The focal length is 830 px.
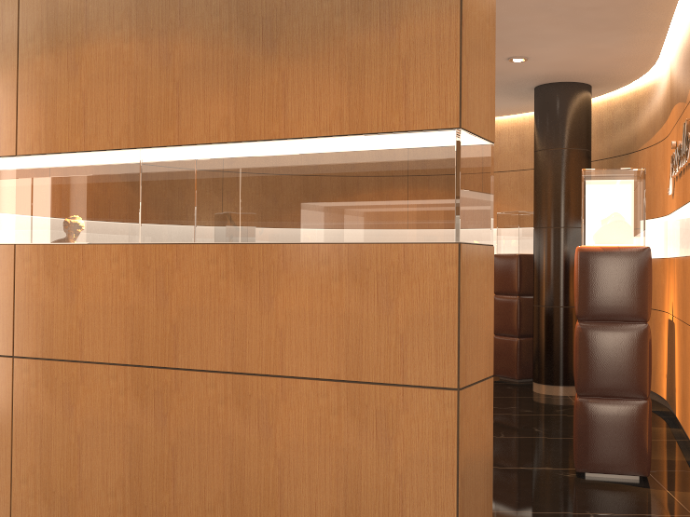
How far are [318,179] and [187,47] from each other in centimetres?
84

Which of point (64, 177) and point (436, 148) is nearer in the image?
point (436, 148)

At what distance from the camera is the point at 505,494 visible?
4.91 metres

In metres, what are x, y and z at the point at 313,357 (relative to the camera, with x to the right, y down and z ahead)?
(-0.12, 0.37, 3.15)

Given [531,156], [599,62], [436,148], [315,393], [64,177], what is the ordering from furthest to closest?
[531,156] → [599,62] → [64,177] → [315,393] → [436,148]

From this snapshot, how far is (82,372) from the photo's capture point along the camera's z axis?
12.0 feet

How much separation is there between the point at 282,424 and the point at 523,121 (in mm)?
8145

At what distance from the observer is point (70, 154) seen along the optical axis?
373cm

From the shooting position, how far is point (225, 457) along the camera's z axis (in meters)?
3.33

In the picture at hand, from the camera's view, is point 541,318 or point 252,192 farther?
point 541,318

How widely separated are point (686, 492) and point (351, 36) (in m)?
3.55

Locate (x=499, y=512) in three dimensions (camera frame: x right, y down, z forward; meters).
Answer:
(0.85, 1.41, 4.54)

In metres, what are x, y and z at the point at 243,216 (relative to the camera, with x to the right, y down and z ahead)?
(-0.40, -0.17, 3.30)

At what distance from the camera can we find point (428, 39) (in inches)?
116

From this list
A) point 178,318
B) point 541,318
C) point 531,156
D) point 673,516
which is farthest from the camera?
point 531,156

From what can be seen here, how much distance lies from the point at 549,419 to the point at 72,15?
528 cm

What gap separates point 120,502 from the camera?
3569 millimetres

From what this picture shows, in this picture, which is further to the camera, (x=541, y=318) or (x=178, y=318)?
(x=541, y=318)

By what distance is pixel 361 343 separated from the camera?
3.06 meters

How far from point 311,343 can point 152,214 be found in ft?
3.02

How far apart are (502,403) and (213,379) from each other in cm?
525

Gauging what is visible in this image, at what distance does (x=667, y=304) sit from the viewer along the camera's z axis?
25.0 ft

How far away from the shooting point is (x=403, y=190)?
2990 millimetres
